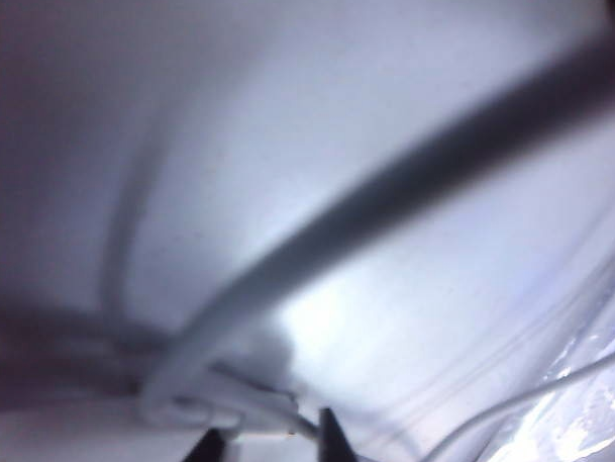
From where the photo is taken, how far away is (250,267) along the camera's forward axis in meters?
0.071

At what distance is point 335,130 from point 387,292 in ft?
0.127

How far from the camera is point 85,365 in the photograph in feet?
0.231

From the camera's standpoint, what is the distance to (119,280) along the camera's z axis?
0.207ft

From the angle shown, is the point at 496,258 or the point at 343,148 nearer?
the point at 343,148

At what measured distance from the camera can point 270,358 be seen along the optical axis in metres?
0.087

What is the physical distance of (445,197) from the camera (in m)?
0.077

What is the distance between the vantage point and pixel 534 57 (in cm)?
7.1

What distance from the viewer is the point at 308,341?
0.288ft

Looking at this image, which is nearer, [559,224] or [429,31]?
[429,31]

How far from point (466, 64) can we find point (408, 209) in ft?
0.079

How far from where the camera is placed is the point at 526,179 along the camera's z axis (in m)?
0.080

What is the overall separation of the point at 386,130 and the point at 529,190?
0.114 ft

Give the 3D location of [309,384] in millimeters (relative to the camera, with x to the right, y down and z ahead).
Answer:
(0, 33, 98)

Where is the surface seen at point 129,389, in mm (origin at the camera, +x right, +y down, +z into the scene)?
(-29, 26, 77)

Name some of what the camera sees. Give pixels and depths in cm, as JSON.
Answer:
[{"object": "white plug", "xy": [259, 406], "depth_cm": 9.5}]

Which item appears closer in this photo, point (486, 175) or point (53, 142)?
point (53, 142)
